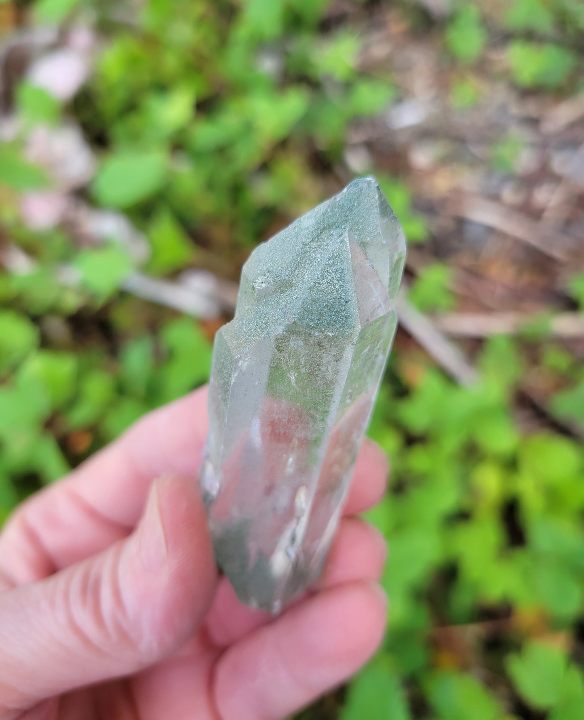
Would you say the spot at pixel (17, 527) is behind the mineral specimen held in hand, depth-wise, from the camera's view? Return a boolean.
Answer:
true
Tell me the distance from the viewpoint to the spot at pixel (96, 474). (Unit: centimetres)
Answer:
19.7 cm
Looking at this photo, what's the depth of the spot at pixel (581, 554) in centimetres?
Answer:
20.8 cm
